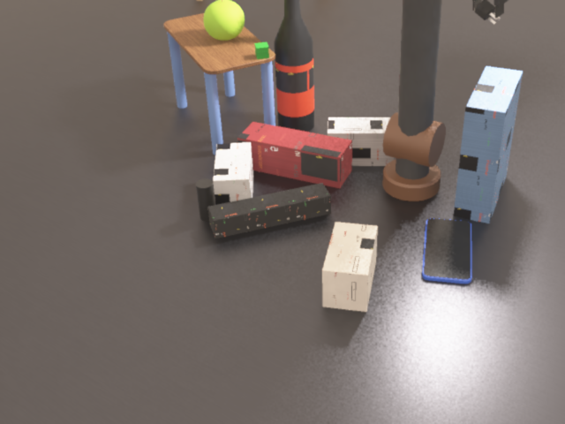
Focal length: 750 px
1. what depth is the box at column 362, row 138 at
140 cm
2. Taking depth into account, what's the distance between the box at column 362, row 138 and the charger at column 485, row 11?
37 cm
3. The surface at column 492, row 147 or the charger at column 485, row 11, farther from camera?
The charger at column 485, row 11
